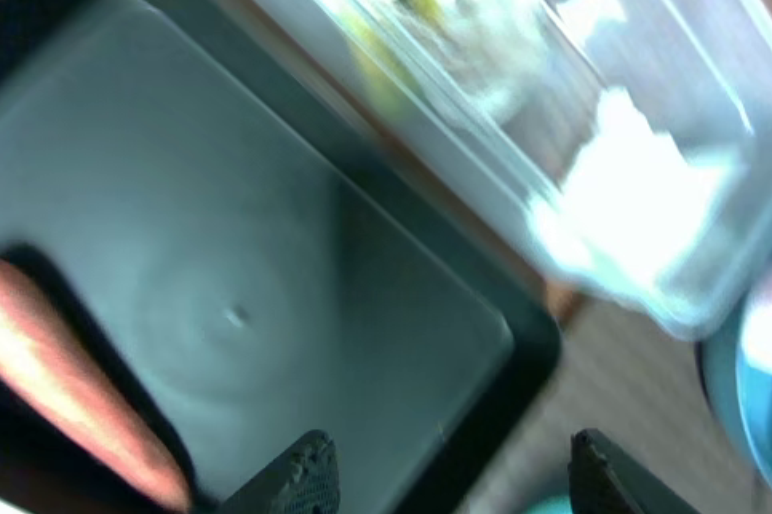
Query: how far is the carrot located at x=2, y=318 away from the gripper tips
Reply in plain English.
Result: From the end effector fingertips to the carrot it is 19.2 centimeters.
